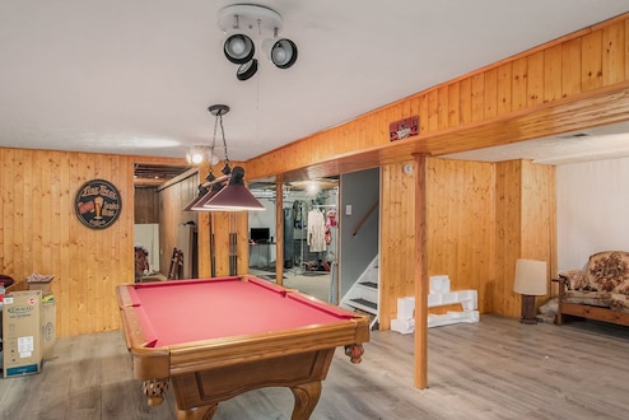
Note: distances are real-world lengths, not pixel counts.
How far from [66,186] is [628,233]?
8076 mm

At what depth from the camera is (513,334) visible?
559 cm

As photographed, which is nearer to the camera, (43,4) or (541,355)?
(43,4)

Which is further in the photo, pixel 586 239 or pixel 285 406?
pixel 586 239

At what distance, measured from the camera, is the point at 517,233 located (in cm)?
666

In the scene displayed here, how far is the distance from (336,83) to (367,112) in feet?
2.89

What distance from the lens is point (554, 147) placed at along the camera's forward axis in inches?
215

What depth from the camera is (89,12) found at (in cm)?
215

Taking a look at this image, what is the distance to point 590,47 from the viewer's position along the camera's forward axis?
7.32 ft

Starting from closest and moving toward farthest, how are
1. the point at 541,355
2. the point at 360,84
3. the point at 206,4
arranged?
the point at 206,4 → the point at 360,84 → the point at 541,355

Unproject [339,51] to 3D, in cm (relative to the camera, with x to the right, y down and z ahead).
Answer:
(15, -93, 257)

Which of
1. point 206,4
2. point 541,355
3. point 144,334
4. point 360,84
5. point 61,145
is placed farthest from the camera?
point 61,145

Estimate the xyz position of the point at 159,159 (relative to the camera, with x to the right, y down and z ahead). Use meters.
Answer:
(-2.32, -0.75, 6.74)

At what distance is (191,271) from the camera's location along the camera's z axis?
804cm

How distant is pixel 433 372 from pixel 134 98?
3.70m

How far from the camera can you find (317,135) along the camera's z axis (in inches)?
195

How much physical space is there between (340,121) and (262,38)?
200 cm

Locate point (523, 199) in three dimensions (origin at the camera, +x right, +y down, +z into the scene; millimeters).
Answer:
(3347, -172, 6634)

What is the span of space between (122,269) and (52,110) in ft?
9.92

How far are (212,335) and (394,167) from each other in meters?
4.19

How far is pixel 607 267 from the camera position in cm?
598

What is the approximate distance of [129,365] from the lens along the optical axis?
4.68 metres

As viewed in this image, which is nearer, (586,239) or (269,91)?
(269,91)
